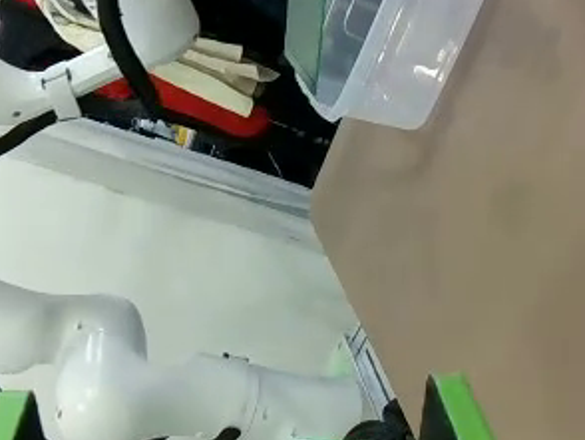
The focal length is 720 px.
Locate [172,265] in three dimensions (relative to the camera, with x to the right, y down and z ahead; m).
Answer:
(-0.333, 0.128, 1.975)

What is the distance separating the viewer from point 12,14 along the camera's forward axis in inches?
75.42

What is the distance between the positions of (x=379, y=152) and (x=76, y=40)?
128.4 centimetres

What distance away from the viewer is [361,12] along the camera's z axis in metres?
0.80

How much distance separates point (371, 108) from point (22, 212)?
1413 mm

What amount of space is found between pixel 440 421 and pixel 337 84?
67.7 cm

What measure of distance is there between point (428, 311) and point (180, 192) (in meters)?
1.47

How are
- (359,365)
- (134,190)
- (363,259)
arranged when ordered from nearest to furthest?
(363,259) < (359,365) < (134,190)

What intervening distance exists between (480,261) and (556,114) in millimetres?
131

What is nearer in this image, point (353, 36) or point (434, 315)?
point (434, 315)

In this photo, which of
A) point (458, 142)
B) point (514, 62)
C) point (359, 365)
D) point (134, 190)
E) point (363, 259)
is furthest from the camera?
point (134, 190)

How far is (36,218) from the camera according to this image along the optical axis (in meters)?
1.86

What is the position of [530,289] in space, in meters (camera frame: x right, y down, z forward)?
(0.171, 0.050, 0.496)

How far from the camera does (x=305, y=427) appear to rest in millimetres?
904

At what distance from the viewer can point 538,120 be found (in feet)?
1.77

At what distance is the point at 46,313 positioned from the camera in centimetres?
83.5

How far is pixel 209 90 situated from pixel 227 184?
1.098 ft

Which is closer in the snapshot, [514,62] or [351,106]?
[514,62]

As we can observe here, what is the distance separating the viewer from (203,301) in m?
2.03

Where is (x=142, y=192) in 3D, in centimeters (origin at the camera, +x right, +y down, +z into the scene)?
(-40.8, -7.5, 192.4)

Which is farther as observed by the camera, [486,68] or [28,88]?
[28,88]

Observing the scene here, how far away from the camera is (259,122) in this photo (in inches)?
81.10

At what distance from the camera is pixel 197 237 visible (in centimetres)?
195.5
